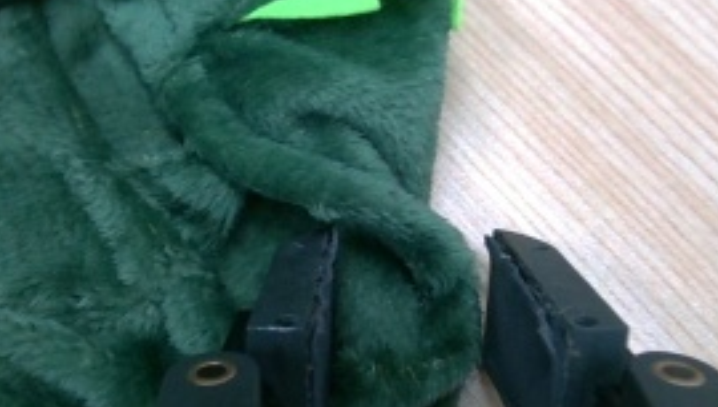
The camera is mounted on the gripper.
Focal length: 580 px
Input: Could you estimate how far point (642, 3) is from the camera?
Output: 5.2 in
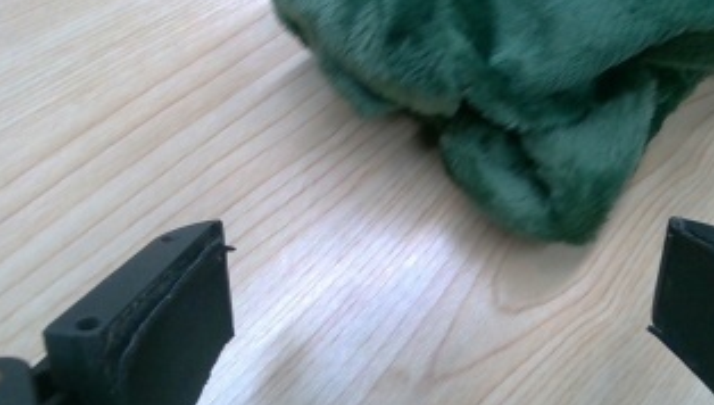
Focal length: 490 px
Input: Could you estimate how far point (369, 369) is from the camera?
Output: 5.1 in
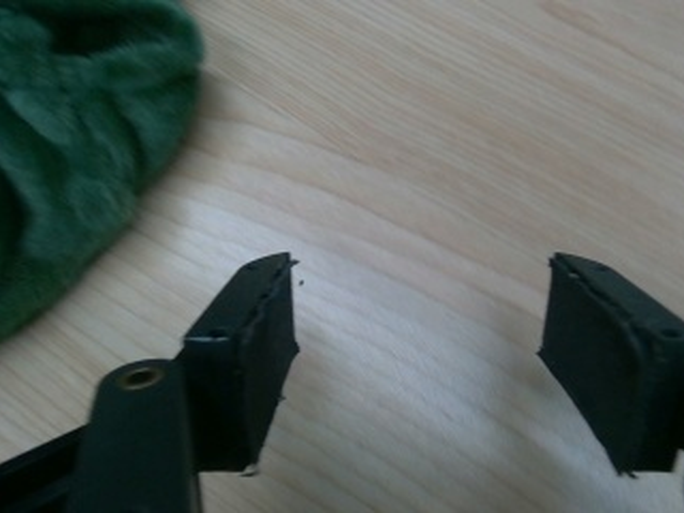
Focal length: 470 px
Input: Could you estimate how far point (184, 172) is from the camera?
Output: 5.6 in
